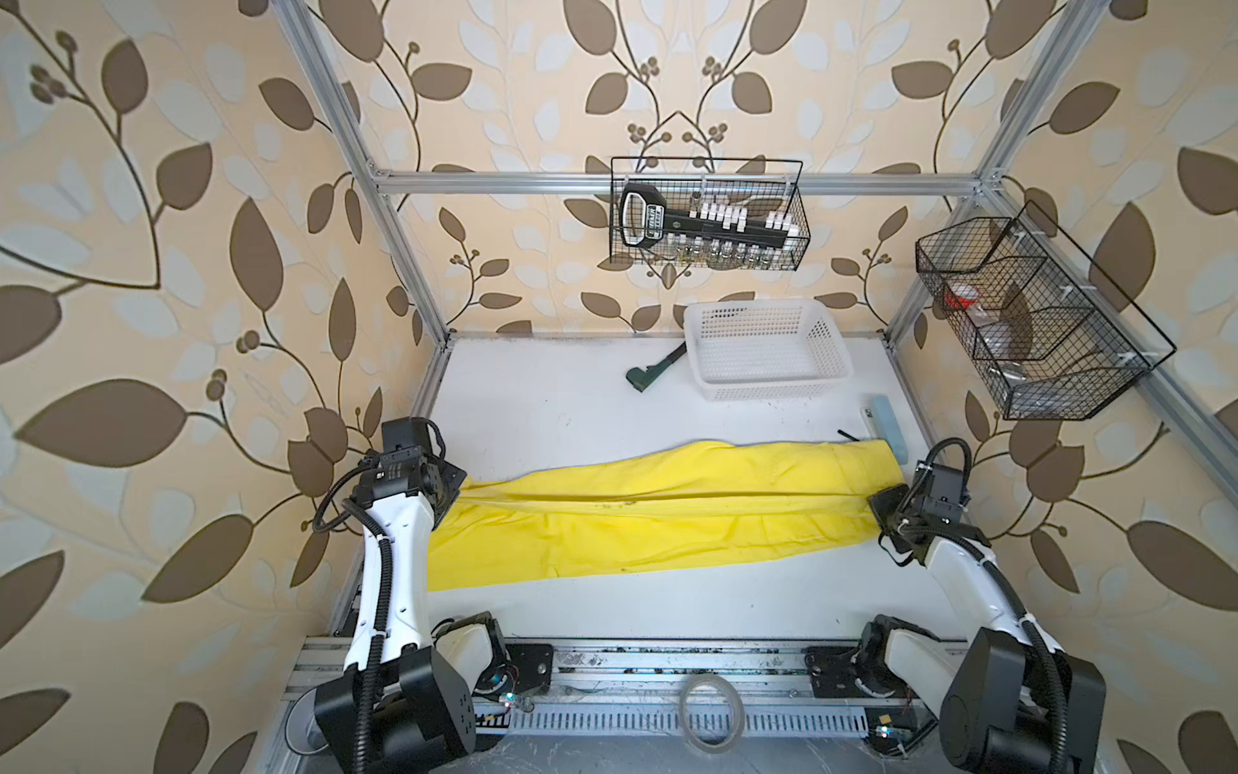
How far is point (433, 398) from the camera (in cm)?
112.5
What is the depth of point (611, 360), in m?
1.20
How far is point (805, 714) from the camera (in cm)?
72.2
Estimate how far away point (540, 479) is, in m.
0.97
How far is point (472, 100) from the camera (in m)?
0.84
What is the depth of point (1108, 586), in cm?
71.2
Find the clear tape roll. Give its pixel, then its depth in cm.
(738, 710), 68.6 cm
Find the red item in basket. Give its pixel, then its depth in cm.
(950, 298), 83.6 cm
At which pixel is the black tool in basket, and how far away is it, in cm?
(647, 219), 86.6 cm
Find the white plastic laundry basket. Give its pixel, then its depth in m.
(763, 349), 1.207 m
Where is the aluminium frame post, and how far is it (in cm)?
(1079, 17), 71.9 cm
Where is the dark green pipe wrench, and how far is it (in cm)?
(639, 378), 113.1 cm
